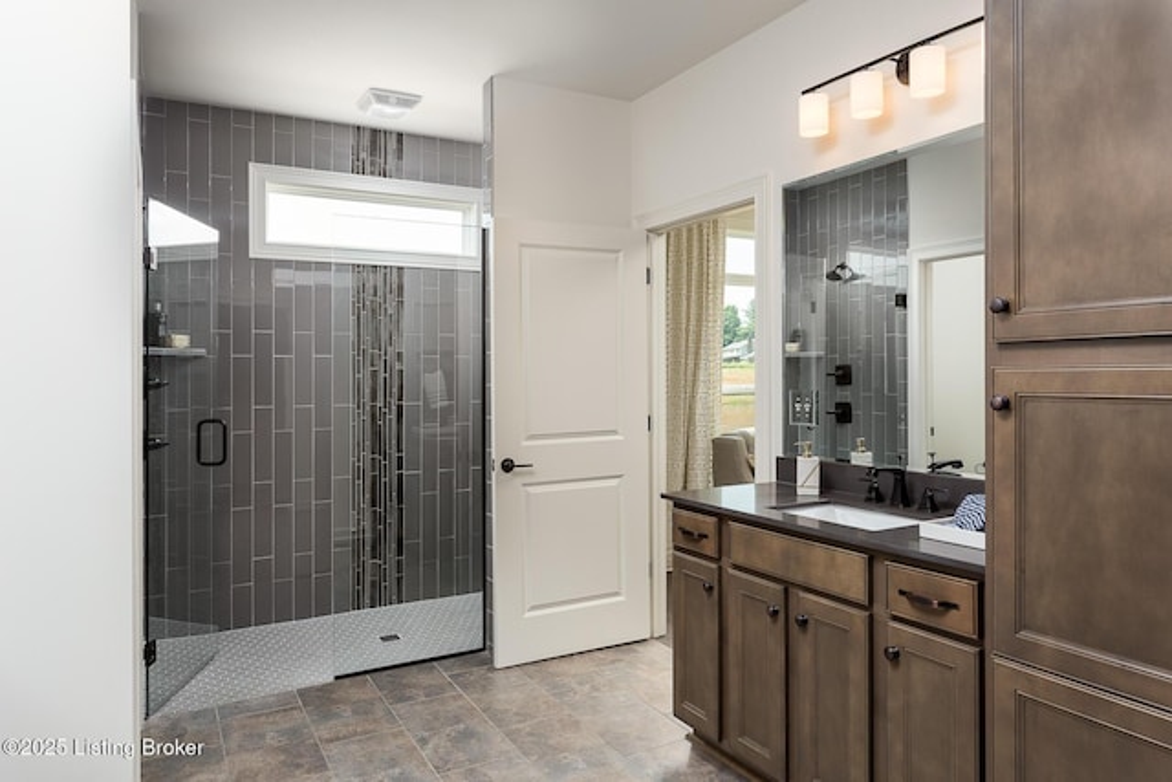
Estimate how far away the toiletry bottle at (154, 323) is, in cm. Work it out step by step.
Edges: (156, 301), (156, 346)
Actual size: about 20.3 cm
Apparent size = 346 - 301 = 45 px
Focal length: about 760 px
Distance from the camera = focal length * actual size / apparent size = 760 * 20.3 / 45 = 342.8 cm
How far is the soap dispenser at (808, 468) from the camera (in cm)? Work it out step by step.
Edges: (808, 441), (807, 495)
Actual size: about 20.8 cm
Apparent size = sqrt((808 - 807)^2 + (495 - 441)^2) = 54 px
Distance from the camera = focal length * actual size / apparent size = 760 * 20.8 / 54 = 292.7 cm
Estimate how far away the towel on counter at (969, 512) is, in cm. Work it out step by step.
Edges: (970, 493), (970, 531)
Actual size: about 10.4 cm
Apparent size = 531 - 493 = 38 px
Distance from the camera = focal length * actual size / apparent size = 760 * 10.4 / 38 = 208.0 cm
